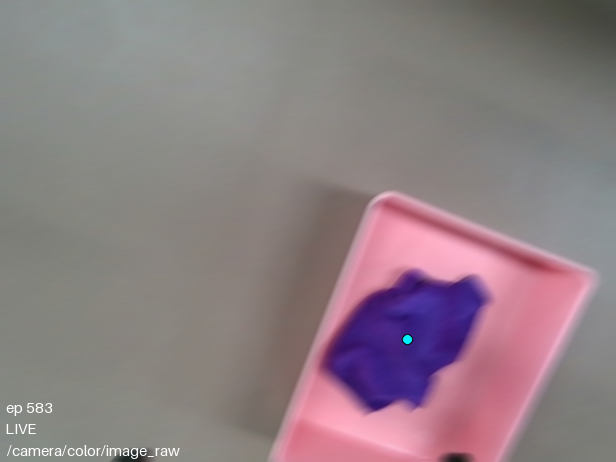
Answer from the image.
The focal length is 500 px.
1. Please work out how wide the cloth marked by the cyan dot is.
~4.9 inches
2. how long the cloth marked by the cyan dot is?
~7.2 inches
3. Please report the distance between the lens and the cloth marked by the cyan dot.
~22.7 inches
